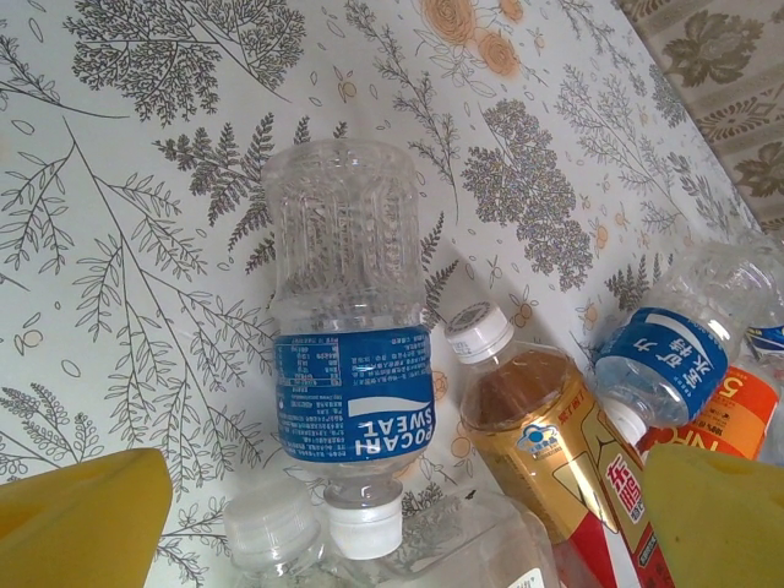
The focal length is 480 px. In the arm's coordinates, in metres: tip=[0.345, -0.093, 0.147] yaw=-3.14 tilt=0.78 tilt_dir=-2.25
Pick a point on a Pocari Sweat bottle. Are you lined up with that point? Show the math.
Pocari Sweat bottle: at (353, 369)
Where the gripper would land, going straight down: (240, 408)
Offset right in the picture: about 0.023 m
Offset up in the picture: about 0.017 m
Picture right, in the arm's axes = (cos(yaw), sin(yaw)) = (cos(-3.14), sin(-3.14)) = (-1.000, -0.002)
Picture up, in the arm's axes = (-sin(yaw), cos(yaw)) = (0.002, -1.000)
Move = offset right * picture right + offset up * picture up = 0.023 * (-1.000, -0.002) + 0.017 * (0.002, -1.000) = (-0.023, -0.017) m
New position = tip + move = (0.345, -0.093) + (-0.023, -0.017) = (0.322, -0.110) m
Distance to move = sqrt((-0.023)^2 + (-0.017)^2) = 0.029 m
Lined up (within 0.02 m)? 0.029 >= 0.02, so no
